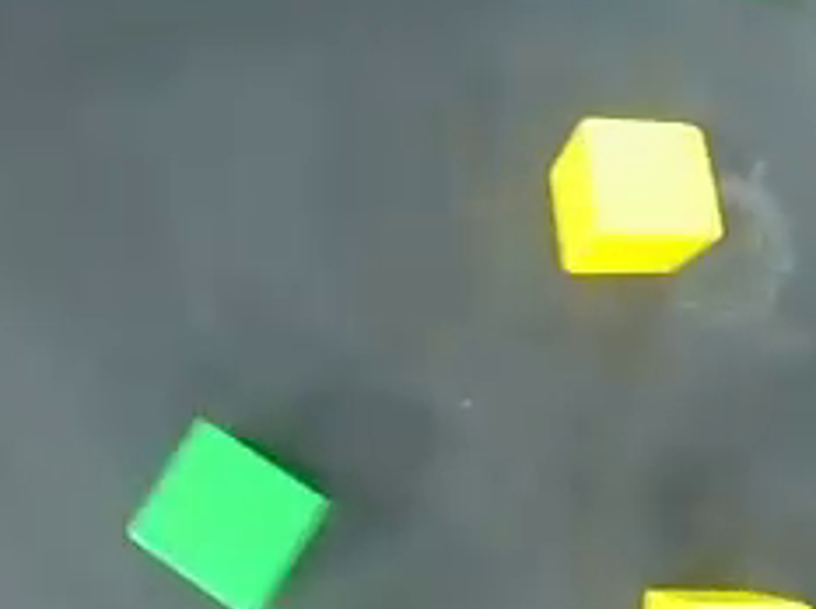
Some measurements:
[request] How wide is the green cube at (x=229, y=516) where the fingers would close on it? In centimetres, please. A rough figure will do. Write numbers in words.
[reply] three centimetres
